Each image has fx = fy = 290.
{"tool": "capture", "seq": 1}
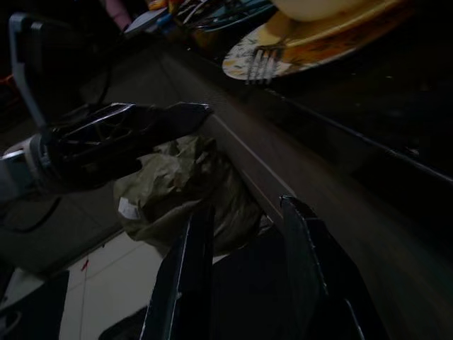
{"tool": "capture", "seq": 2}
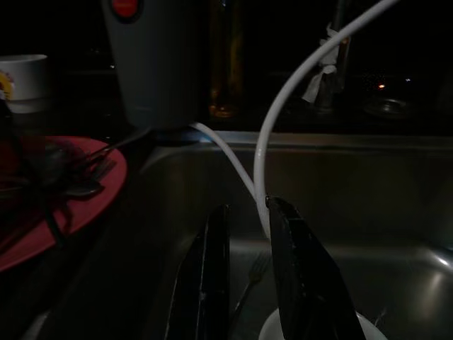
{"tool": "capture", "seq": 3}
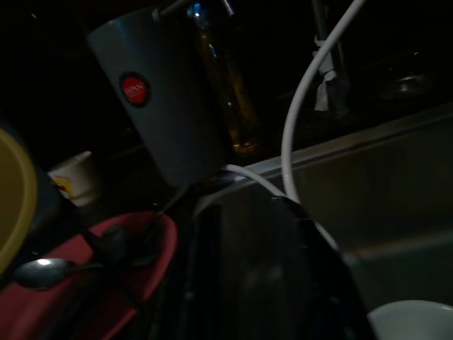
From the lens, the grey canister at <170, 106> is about 36.8 cm away.
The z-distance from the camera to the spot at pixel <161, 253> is 27.5 cm.
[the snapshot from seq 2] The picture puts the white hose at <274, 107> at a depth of 28.0 cm.
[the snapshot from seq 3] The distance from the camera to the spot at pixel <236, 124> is 42.9 cm.
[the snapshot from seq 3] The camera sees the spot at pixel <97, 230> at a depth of 37.2 cm.
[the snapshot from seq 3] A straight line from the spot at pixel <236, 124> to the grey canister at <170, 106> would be 10.9 cm long.
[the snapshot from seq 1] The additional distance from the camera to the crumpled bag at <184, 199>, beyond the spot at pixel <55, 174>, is 82.4 cm.
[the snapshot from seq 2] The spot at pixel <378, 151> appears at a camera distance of 35.7 cm.
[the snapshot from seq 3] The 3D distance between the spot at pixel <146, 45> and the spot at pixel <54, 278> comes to 27.3 cm.
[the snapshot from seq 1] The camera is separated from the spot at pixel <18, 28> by 19.6 cm.
